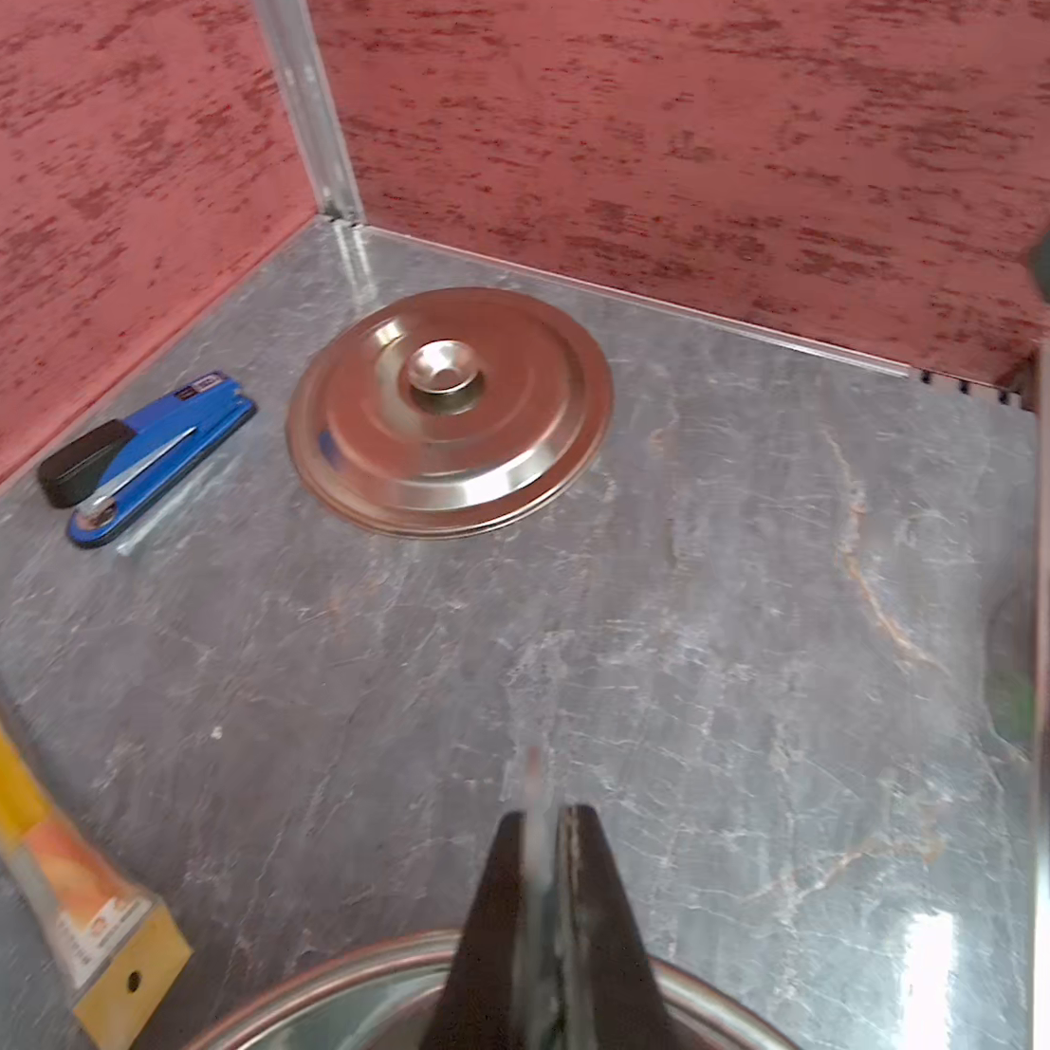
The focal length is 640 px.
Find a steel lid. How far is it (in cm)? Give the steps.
Location: (452, 407)
Edges: (289, 412), (610, 412)
Apparent size = 610 − 289 = 321 px
Real size ≈ 26.1 cm
Depth = focal length × real size / apparent size = 640 × 26.1 / 321 = 52.0 cm
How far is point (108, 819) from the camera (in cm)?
35.1
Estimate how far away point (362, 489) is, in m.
0.471
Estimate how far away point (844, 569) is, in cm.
42.3
